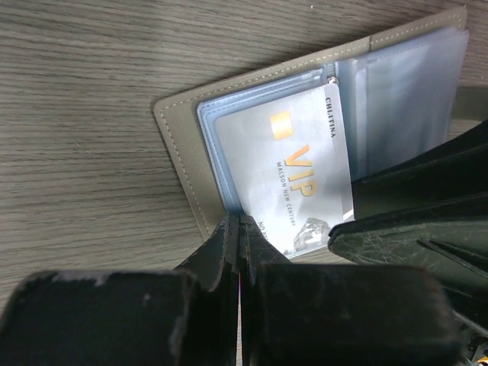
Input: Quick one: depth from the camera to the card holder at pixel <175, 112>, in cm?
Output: 12.6 centimeters
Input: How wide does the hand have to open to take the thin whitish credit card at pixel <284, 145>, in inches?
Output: 2.2 inches
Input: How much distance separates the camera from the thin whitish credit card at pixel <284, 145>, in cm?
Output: 13.7 centimeters
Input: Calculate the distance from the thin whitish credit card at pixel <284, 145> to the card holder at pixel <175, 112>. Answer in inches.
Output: 2.0 inches
